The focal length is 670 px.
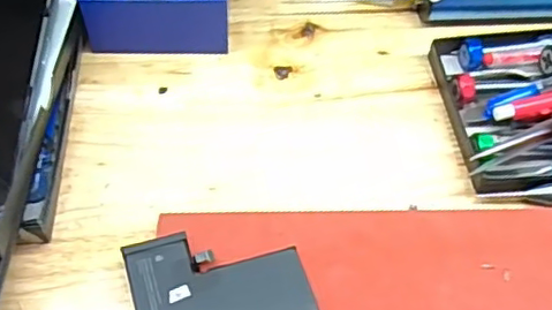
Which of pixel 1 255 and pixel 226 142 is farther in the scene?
pixel 226 142

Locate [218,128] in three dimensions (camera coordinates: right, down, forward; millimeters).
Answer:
(-31, -14, 362)

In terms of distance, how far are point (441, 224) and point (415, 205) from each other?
1.9cm

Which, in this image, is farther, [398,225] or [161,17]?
[161,17]

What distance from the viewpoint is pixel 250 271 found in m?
0.30

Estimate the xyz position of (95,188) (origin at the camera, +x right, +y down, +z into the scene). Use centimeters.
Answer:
(-9.3, 1.7, 34.1)

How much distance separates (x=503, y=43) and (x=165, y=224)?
0.22 m

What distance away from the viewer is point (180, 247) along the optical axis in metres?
0.31

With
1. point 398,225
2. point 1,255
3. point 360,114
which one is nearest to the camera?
point 1,255

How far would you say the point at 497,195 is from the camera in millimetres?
344

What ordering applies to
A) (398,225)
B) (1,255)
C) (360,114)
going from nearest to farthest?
(1,255) → (398,225) → (360,114)

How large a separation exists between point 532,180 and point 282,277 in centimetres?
14.0

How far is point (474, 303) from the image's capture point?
0.994 feet

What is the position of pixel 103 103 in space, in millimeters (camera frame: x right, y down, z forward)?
(-97, -29, 373)

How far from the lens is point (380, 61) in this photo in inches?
15.72

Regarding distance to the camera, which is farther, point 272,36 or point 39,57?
point 272,36

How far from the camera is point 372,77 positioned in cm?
39.3

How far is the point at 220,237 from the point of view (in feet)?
1.03

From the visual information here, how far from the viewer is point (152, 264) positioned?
302 mm

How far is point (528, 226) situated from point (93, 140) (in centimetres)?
22.4

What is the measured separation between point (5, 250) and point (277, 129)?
0.15 metres

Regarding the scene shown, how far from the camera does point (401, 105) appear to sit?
15.04 inches

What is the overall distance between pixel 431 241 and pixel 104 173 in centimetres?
16.7
